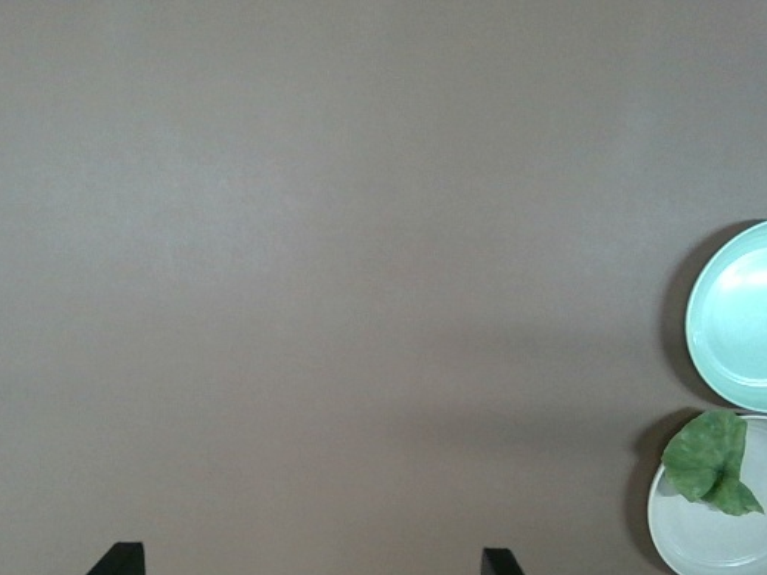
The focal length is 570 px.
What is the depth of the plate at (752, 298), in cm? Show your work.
Actual span ≈ 18.5 cm
Opposite edges: (751, 227), (751, 409)
Apparent span = 409 − 227 = 182 px
Depth = focal length × actual span ÷ apparent span = 570 × 18.5 ÷ 182 = 57.9 cm
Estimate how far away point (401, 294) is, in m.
0.598
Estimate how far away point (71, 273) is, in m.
0.600
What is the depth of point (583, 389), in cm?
61.2
